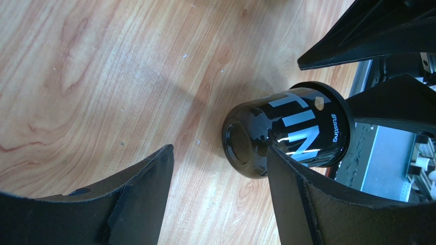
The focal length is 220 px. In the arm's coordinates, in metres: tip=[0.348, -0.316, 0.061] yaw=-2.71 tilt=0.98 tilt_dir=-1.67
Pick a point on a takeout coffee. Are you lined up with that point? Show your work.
Takeout coffee: at (292, 134)
Spot straight below the gripper: (185, 142)
Gap right in the image ≈ 0.057 m
Gap up in the image ≈ 0.011 m
Image right, in the arm's axes = (cos(yaw), sin(yaw)) = (cos(-2.71), sin(-2.71)) = (-0.908, -0.418)
Image up, in the arm's axes = (-sin(yaw), cos(yaw)) = (0.418, -0.908)
Move = gap right × image right + gap up × image up = 0.057 × (-0.908, -0.418) + 0.011 × (0.418, -0.908) = (-0.047, -0.034) m
New position = tip + move = (0.348, -0.316) + (-0.047, -0.034) = (0.301, -0.350) m
Length of the move = √((-0.047)² + (-0.034)²) = 0.058 m
Lined up (within 0.02 m)? 0.058 ≥ 0.02, so no
